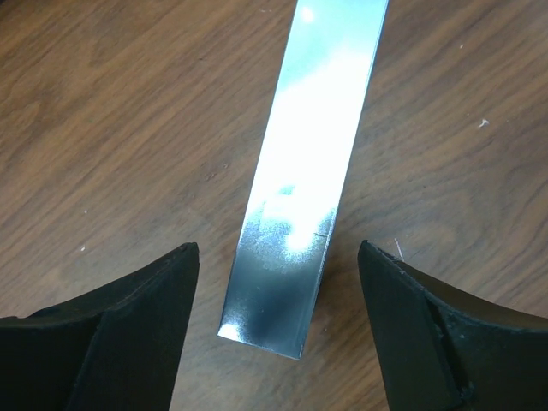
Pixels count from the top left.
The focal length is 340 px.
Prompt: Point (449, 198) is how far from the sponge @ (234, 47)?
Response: sponge not visible

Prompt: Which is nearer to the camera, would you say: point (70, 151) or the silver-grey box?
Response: the silver-grey box

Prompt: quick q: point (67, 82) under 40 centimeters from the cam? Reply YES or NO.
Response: YES

